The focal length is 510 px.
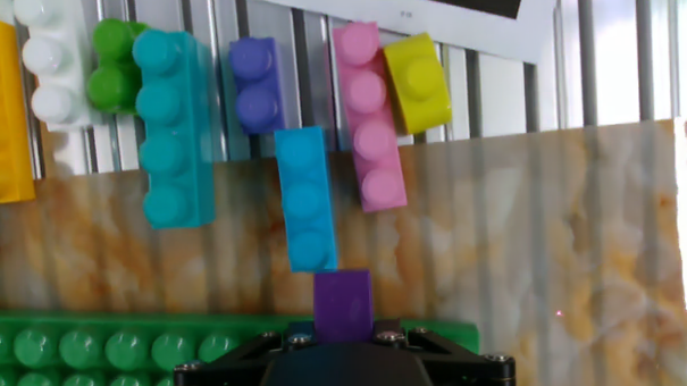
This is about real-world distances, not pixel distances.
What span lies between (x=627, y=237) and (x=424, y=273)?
0.148 metres

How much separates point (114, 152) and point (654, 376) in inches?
16.95

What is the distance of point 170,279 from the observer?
38.3 centimetres

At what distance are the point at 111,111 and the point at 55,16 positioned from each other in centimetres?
7.0

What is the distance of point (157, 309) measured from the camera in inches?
15.14

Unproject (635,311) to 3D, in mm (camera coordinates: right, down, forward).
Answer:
(213, 87, 373)

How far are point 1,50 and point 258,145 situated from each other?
7.46 inches

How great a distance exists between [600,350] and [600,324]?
0.020m

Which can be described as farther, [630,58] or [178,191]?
[630,58]

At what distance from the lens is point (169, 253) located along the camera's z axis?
0.381 meters

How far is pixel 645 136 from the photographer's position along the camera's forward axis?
364 millimetres

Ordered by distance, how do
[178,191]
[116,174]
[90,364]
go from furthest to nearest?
[116,174]
[90,364]
[178,191]

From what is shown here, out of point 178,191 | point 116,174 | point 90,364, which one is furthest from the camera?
point 116,174

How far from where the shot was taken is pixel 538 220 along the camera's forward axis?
371 millimetres

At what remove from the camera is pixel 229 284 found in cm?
38.1

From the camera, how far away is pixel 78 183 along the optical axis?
1.248 ft

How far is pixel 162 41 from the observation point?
315mm

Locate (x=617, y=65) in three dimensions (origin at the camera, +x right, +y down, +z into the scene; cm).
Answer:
(19.2, -9.0, 36.1)

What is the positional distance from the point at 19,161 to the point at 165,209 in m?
0.134

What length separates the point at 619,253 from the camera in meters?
0.370

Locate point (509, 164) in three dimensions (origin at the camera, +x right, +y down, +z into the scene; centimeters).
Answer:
(11.9, -2.1, 36.9)

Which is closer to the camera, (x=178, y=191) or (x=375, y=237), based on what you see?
(x=178, y=191)
